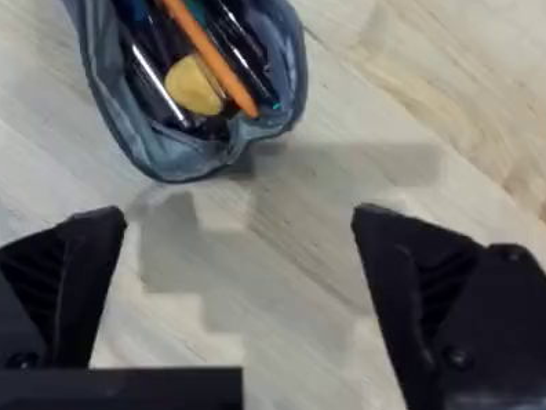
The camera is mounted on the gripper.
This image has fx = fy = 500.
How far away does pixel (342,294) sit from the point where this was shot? 37.3 centimeters or so.
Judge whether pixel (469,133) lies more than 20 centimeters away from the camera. Yes
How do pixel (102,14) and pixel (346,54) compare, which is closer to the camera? That would be pixel (102,14).
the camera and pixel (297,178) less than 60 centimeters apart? Yes
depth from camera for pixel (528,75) 36.8 centimeters.
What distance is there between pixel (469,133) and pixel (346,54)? Just about 10.4 centimeters.
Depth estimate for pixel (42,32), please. Approximately 33.5 centimeters.
